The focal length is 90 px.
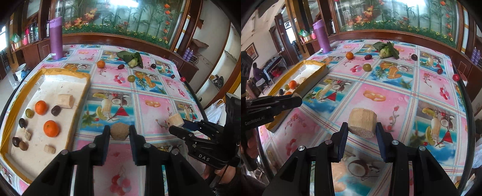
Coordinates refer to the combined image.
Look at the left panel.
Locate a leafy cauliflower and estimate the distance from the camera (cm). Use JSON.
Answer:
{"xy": [133, 59], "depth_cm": 35.6}

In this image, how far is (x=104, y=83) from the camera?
0.905 feet

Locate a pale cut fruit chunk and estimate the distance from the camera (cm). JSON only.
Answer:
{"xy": [119, 131], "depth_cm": 11.0}

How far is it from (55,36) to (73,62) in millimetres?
169

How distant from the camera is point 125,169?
0.14 meters

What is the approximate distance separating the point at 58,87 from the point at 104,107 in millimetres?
157

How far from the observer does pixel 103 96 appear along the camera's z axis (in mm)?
245

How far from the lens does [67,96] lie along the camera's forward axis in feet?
0.60

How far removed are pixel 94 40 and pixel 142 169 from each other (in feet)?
4.26

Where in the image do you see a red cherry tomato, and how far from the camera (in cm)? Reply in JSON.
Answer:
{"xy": [182, 79], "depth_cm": 41.3}

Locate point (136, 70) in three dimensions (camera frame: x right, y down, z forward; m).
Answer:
(0.076, -0.141, 0.372)

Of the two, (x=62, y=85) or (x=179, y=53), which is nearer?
(x=62, y=85)

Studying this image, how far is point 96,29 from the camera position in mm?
893

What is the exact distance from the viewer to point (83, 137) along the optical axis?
0.17 meters

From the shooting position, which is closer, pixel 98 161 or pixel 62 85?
pixel 98 161

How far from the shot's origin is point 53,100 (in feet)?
0.67

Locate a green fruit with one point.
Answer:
(29, 113)

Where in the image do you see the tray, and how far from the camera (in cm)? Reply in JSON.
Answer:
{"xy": [81, 96], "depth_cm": 17.8}

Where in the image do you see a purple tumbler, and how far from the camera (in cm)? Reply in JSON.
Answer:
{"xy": [56, 38], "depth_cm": 26.3}

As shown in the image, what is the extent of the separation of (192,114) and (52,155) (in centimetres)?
44.8

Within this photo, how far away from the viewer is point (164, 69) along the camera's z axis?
446 millimetres

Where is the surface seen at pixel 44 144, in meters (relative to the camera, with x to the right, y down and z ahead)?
(-0.156, 0.085, 0.133)

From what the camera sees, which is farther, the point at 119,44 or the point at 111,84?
the point at 119,44
